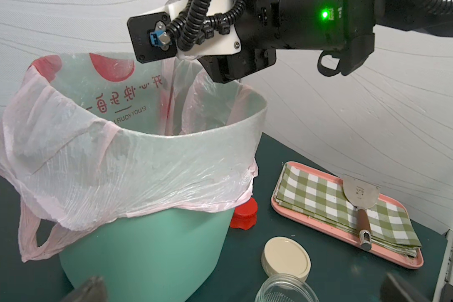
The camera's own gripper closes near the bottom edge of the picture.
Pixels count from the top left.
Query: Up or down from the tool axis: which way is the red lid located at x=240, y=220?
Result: Down.
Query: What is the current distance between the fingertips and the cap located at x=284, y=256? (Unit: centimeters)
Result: About 39.0cm.
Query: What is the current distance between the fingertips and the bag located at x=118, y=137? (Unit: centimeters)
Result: About 14.8cm.
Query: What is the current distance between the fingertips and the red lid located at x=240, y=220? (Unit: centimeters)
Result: About 41.6cm.
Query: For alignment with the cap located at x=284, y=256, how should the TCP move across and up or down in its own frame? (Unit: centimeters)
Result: Right 6.9cm / down 28.1cm.
